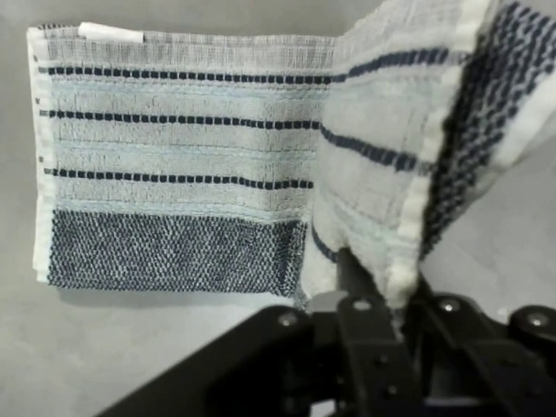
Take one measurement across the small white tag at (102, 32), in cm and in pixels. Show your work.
Actual size ≈ 4.1 cm
Opposite edges: (78, 28), (143, 39)
Apparent size = sqrt((143 - 78)^2 + (39 - 28)^2) = 66 px
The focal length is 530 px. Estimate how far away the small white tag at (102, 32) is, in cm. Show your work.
Distance from the camera = focal length * actual size / apparent size = 530 * 4.1 / 66 = 32.9 cm
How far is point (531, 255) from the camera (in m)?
0.41
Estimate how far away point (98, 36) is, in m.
0.34
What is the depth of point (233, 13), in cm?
34.8
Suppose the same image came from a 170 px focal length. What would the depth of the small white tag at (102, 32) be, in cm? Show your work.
Distance from the camera = focal length * actual size / apparent size = 170 * 4.1 / 66 = 10.6 cm
